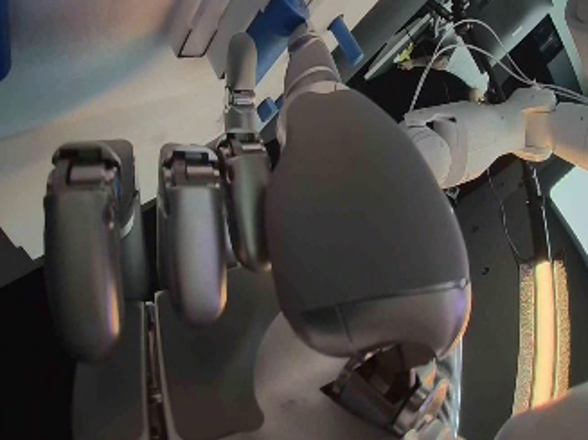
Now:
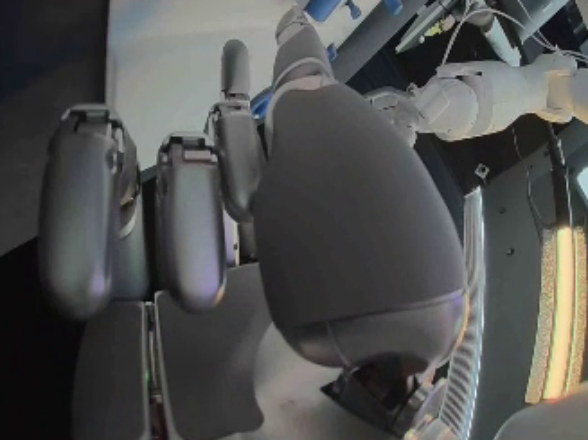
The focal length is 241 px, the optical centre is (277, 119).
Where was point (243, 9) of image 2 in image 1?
[136, 87]
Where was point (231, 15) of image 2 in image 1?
[119, 96]
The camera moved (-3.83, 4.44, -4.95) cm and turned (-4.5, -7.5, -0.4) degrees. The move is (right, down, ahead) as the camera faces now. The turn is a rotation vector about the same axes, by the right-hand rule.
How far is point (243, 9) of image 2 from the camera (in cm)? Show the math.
Same point in image 1: (136, 87)
Lens distortion: too large to triangulate
Estimated depth ≈ 18.5 cm
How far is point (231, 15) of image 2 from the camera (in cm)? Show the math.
Same point in image 1: (119, 96)
Lens distortion: too large to triangulate
Estimated depth ≈ 18.1 cm
